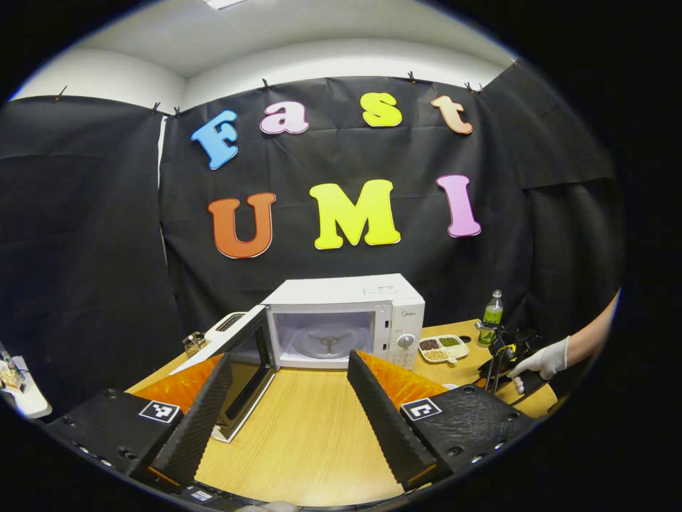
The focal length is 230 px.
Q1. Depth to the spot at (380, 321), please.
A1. 52.6cm

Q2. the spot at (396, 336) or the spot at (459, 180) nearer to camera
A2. the spot at (396, 336)

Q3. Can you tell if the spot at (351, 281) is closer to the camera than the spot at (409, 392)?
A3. no

